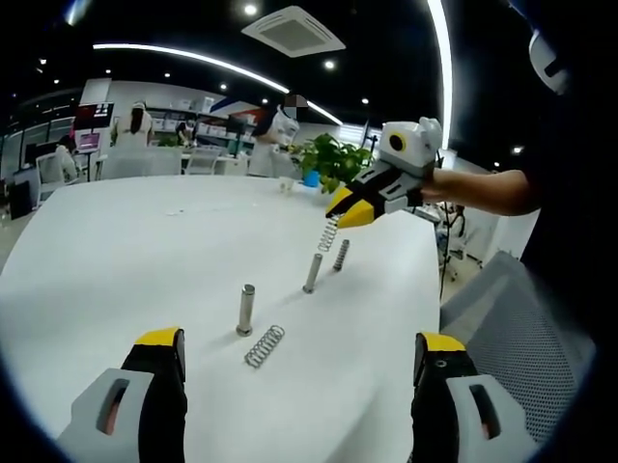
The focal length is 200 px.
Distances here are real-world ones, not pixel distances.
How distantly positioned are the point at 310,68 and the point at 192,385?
14.641 feet

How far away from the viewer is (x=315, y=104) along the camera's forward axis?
4302 millimetres

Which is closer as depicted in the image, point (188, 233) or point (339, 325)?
point (339, 325)

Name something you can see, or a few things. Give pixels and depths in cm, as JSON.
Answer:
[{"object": "loose spring", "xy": [266, 345], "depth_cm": 17.9}, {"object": "upright pin", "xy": [247, 308], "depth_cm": 17.2}]

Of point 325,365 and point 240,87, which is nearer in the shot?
point 325,365

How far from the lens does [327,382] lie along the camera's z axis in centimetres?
15.4

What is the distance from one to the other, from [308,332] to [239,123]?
4129mm

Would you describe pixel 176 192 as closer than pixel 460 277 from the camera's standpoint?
Yes

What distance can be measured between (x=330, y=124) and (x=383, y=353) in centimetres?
576.1

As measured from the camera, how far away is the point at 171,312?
0.178 meters

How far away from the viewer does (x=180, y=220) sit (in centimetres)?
39.7

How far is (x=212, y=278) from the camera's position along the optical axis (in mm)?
256

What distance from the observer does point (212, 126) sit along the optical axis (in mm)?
4090

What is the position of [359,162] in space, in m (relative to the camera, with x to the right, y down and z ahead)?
(0.237, -0.335, 0.820)

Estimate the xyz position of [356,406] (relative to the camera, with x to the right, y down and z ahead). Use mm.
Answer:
(46, 148, 131)

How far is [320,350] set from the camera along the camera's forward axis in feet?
0.624

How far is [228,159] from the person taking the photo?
2.750 metres

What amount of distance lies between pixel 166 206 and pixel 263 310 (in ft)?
1.396
